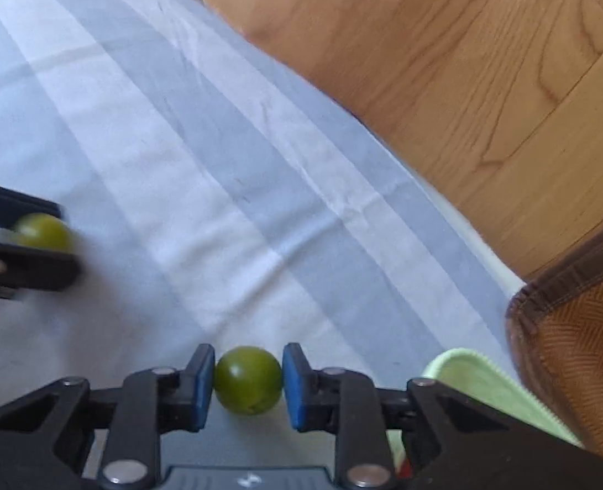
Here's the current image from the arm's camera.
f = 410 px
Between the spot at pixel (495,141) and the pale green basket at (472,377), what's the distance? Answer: 20.3 cm
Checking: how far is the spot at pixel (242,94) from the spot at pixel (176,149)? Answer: 10.0 cm
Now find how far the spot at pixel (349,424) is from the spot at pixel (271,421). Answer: 11.6 cm
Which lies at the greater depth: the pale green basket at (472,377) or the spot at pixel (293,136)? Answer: The spot at pixel (293,136)
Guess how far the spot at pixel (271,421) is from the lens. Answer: 17.7 cm
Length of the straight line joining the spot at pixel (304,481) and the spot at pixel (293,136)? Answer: 28.6 cm
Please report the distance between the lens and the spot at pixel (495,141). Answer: 31.0 cm
